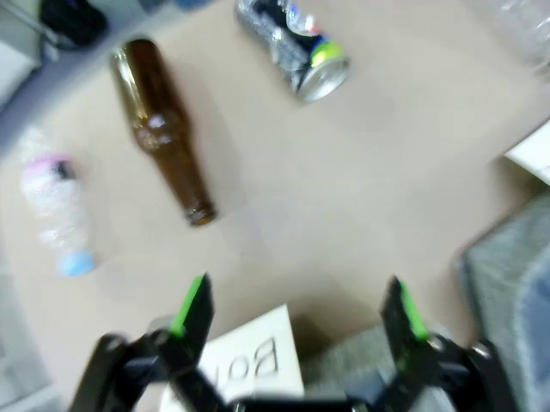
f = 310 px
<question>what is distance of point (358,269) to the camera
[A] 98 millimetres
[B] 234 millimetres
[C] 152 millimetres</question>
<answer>[B] 234 millimetres</answer>
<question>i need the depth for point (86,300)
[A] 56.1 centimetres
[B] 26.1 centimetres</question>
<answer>[B] 26.1 centimetres</answer>
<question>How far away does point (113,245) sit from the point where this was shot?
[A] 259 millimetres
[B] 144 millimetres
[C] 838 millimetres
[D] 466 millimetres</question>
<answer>[A] 259 millimetres</answer>
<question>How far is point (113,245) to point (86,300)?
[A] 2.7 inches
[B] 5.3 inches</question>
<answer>[A] 2.7 inches</answer>
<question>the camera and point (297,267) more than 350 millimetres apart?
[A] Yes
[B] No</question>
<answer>[B] No</answer>
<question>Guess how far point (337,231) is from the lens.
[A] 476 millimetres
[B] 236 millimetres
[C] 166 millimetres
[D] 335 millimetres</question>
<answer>[B] 236 millimetres</answer>
